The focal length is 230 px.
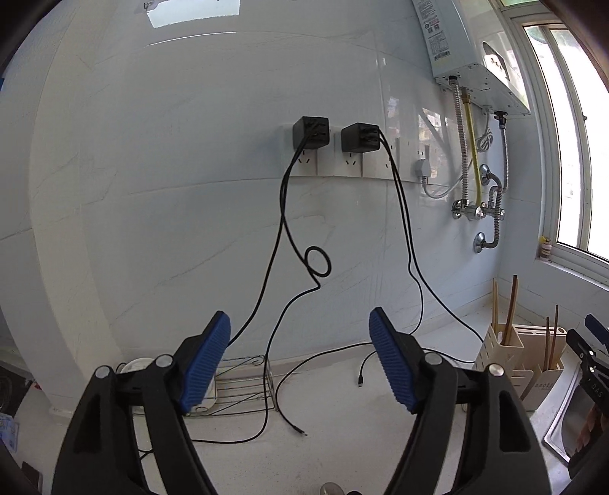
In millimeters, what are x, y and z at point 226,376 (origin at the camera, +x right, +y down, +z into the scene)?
(-158, 255, 429)

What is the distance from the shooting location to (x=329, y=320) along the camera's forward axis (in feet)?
1.556

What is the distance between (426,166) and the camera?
410 millimetres

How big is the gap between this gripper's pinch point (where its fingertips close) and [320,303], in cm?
33.3

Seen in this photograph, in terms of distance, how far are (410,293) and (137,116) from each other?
68.0 cm

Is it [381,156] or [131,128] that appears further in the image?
[381,156]

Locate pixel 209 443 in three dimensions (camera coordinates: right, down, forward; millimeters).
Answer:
(-158, 322, 282)

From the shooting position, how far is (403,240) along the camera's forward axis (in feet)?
1.544

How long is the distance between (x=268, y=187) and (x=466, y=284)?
0.647 m

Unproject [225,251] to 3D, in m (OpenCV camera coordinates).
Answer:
(-0.126, -0.006, 0.379)

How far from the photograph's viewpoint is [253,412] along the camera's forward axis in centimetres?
36.2

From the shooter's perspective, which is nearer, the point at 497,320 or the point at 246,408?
the point at 497,320

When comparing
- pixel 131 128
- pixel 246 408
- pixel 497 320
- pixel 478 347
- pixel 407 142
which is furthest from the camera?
pixel 478 347

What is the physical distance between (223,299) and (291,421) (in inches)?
10.14

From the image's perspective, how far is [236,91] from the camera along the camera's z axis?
1.001 ft

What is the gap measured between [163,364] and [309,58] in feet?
1.551

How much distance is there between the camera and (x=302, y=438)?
30.8 cm

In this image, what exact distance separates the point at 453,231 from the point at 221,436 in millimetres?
688

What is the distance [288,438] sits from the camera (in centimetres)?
30.8

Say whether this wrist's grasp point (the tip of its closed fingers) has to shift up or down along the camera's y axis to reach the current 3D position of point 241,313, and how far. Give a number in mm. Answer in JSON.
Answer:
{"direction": "down", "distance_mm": 73}

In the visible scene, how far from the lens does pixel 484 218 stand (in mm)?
547

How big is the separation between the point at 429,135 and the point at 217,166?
1.462ft

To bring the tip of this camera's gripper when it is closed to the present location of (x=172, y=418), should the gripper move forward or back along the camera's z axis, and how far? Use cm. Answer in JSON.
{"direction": "back", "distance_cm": 8.3}

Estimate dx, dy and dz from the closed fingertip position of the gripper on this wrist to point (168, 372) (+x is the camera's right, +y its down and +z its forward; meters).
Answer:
(-0.047, 0.007, -0.065)

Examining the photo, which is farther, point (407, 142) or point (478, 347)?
point (478, 347)

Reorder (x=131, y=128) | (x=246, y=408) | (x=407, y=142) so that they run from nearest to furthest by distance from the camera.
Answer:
(x=131, y=128)
(x=246, y=408)
(x=407, y=142)

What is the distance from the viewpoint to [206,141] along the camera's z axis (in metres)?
0.319
